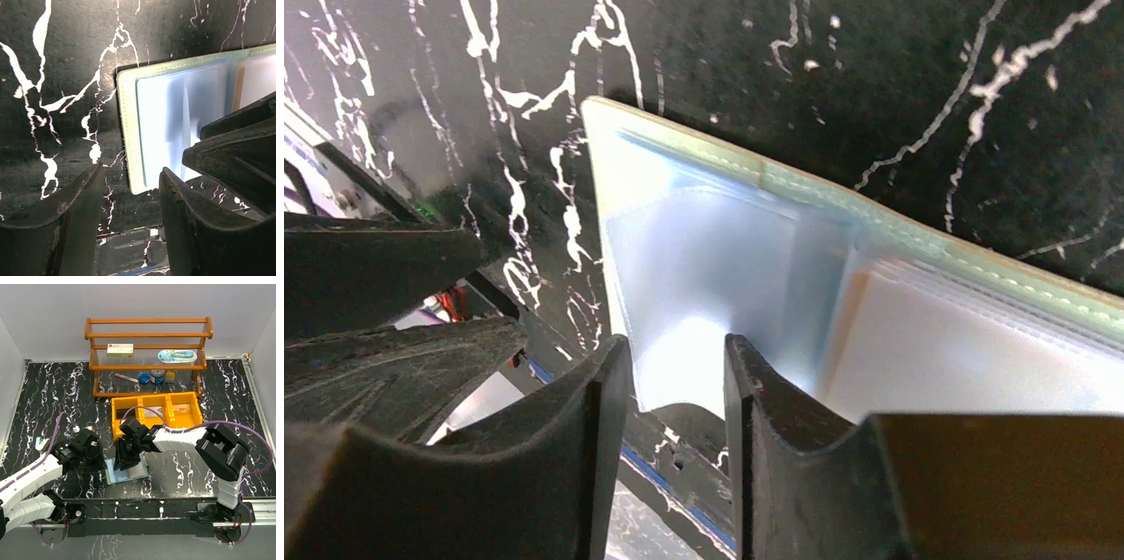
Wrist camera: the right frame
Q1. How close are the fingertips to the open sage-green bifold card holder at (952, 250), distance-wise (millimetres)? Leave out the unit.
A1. 80

